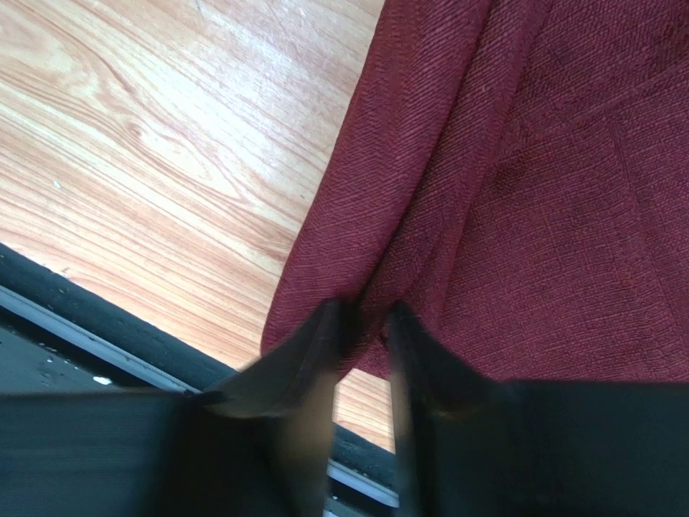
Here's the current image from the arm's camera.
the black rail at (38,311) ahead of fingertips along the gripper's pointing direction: 31 mm.
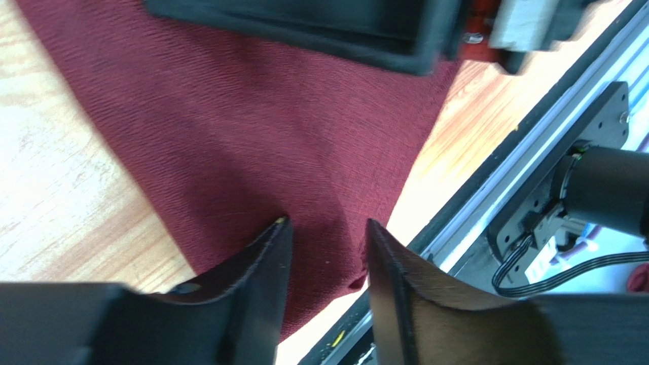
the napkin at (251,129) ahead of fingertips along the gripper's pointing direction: 25 mm.
